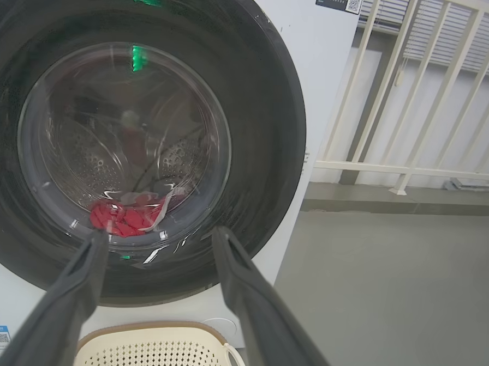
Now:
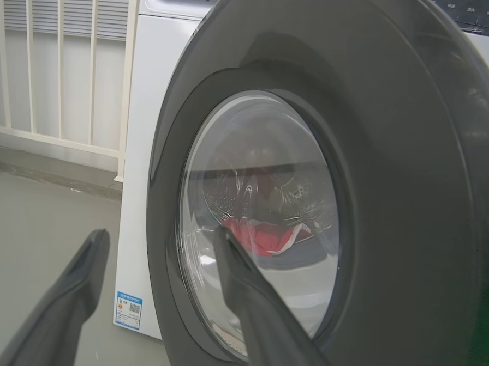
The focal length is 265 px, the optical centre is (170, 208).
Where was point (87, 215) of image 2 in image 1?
out of view
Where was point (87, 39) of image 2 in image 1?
out of view
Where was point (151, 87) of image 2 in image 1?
out of view
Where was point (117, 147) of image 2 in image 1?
out of view
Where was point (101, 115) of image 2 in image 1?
out of view
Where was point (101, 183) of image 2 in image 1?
out of view
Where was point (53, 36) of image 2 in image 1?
out of view
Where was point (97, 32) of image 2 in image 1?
out of view
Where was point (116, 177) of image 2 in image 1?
out of view
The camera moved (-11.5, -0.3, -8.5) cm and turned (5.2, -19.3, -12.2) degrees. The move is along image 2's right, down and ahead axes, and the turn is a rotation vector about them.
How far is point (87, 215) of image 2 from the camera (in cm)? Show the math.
In image 1: out of view, so can't triangulate
Depth by eye ≈ 131.5 cm
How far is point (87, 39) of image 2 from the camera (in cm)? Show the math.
In image 1: out of view, so can't triangulate
Depth by eye ≈ 135.8 cm
